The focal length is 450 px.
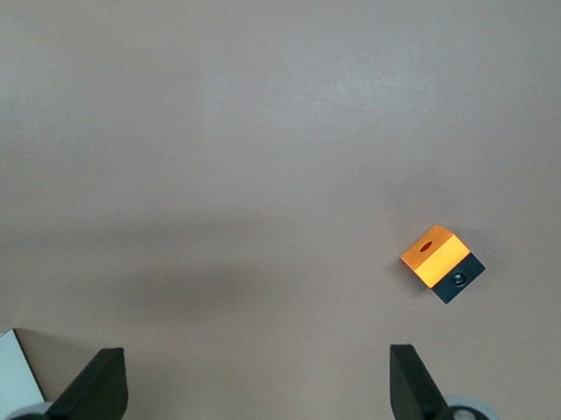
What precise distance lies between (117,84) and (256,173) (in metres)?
0.230

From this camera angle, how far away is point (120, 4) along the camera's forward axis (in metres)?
0.604

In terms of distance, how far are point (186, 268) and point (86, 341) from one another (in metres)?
0.190

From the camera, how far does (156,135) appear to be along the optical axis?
0.633 m

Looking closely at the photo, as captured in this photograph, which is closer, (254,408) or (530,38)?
(530,38)

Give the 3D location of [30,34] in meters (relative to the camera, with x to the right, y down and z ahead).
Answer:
(-0.345, -0.244, 0.612)

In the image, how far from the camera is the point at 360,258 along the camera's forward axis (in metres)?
0.659

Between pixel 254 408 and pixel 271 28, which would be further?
pixel 254 408

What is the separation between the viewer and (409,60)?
0.613m

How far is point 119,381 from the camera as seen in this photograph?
153 millimetres

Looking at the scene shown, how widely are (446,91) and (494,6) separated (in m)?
0.131

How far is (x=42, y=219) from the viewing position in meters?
0.653

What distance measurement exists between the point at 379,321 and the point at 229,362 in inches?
9.18

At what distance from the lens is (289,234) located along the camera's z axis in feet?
2.146

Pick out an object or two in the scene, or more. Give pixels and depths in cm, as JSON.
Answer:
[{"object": "orange block", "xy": [443, 262], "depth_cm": 58.4}]

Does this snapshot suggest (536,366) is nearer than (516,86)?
No

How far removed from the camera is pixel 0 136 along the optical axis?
2.084 ft

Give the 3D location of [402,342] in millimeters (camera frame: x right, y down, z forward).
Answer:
(184, 200, 680)
